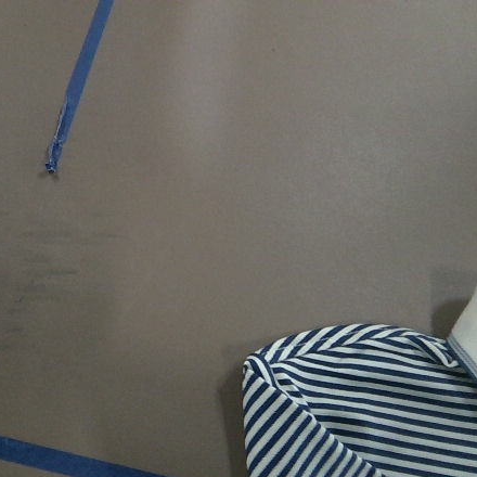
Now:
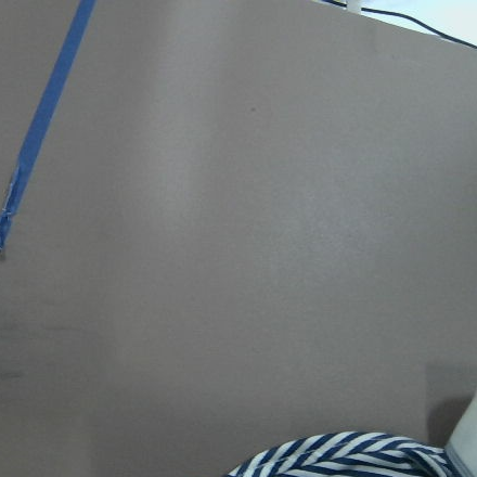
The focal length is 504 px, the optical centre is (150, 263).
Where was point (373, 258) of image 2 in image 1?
[384, 179]
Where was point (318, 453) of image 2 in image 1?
[331, 340]
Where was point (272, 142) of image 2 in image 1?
[293, 79]
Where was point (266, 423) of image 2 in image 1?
[286, 315]
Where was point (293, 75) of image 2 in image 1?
[312, 19]
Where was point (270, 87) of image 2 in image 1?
[291, 30]
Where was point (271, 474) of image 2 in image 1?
[290, 355]
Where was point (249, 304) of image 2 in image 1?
[272, 217]
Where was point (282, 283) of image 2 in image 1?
[301, 200]
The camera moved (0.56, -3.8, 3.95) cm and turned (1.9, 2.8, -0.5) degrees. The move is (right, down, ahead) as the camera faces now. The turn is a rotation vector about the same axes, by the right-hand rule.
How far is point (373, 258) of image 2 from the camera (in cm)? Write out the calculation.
In image 1: (384, 179)
Lens distortion: small
Without the rotation = (384, 179) rotated by (-1.9, -2.8, 0.5) degrees = (354, 200)
Shift in y = 200 - 258 = -58 px
Pixels from centre = 200 - 263 = -63 px
Depth = (focal length * move down - pixels from centre * move ahead) / shift = (504 * (-3.8) - (-63) * 3.95) / (-58) = (-1915.2 - (-248.85)) / (-58) = -1666.35 / (-58) = 28.7 cm
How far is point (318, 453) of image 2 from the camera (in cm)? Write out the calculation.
In image 1: (331, 340)
Lens distortion: small
Without the rotation = (331, 340) rotated by (-1.9, -2.8, 0.5) degrees = (304, 357)
Shift in y = 357 - 453 = -96 px
Pixels from centre = 357 - 263 = 94 px
Depth = (focal length * move down - pixels from centre * move ahead) / shift = (504 * (-3.8) - 94 * 3.95) / (-96) = (-1915.2 - 371.3) / (-96) = -2286.5 / (-96) = 23.8 cm
